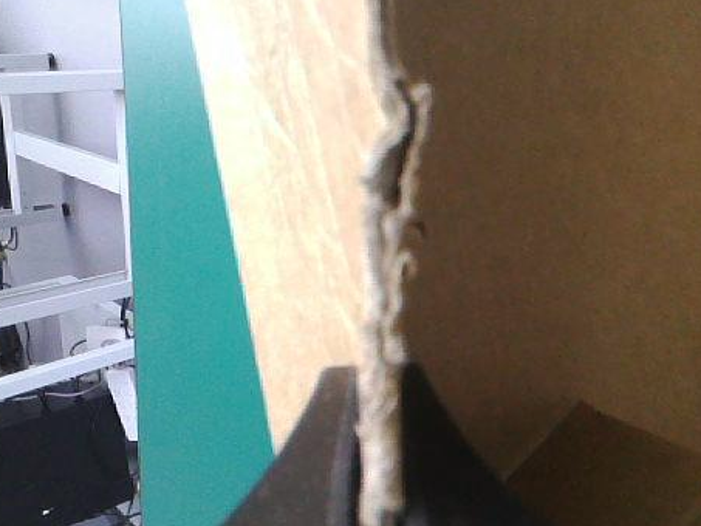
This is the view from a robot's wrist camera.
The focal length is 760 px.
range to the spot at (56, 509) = 2.62 m
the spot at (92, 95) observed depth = 2.76 m
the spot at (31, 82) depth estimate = 2.07 m
